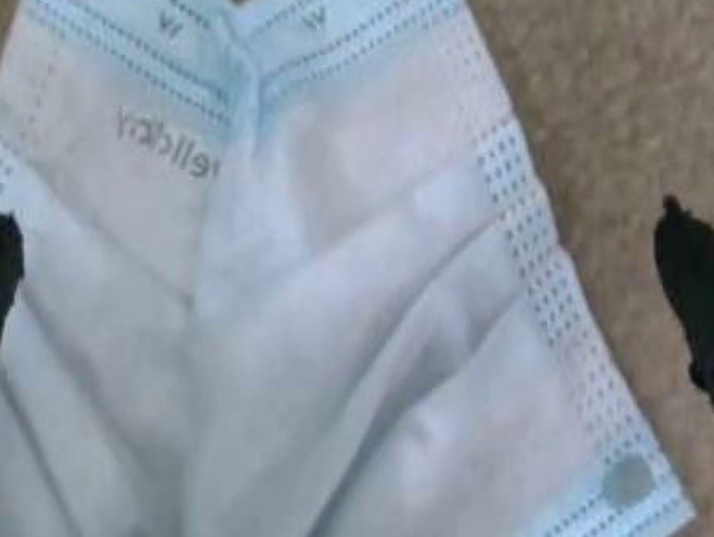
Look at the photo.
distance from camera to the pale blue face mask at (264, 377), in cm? 11.4 cm
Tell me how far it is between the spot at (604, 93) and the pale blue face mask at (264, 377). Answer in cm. 6.7 cm
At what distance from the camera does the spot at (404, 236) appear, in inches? 4.7 in
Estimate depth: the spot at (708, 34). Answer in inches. 5.4 in
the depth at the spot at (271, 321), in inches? 4.5 in
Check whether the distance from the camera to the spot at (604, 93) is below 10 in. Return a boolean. True
